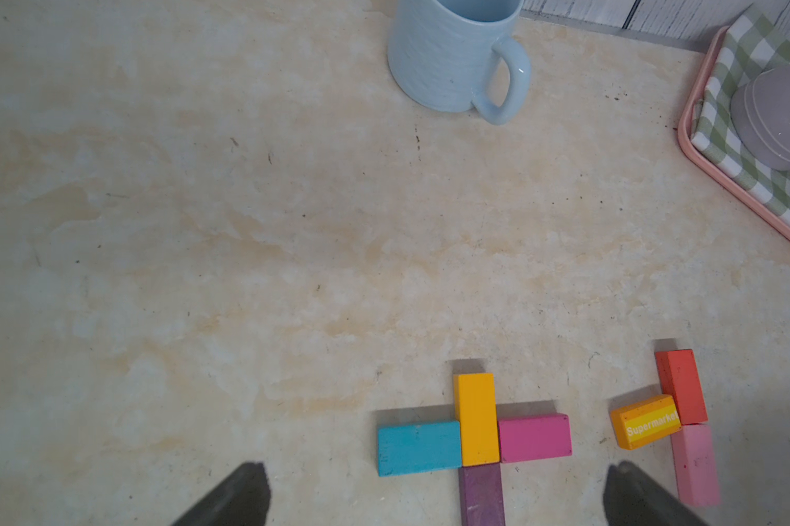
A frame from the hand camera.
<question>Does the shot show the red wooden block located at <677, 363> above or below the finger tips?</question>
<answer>Above.</answer>
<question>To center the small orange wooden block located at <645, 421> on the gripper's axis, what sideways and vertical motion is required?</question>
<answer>Right by 0.184 m; down by 0.148 m.</answer>
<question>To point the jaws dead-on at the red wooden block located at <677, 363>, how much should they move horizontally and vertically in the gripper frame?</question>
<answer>Right by 0.225 m; down by 0.122 m.</answer>
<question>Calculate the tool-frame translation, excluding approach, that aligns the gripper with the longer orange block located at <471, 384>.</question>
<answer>Right by 0.036 m; down by 0.103 m.</answer>
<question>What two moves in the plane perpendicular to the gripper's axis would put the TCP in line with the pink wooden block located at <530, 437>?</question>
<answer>Right by 0.080 m; down by 0.137 m.</answer>
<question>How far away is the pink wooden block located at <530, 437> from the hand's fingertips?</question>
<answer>0.200 m.</answer>
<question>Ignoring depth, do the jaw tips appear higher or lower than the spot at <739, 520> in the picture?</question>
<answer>Higher.</answer>
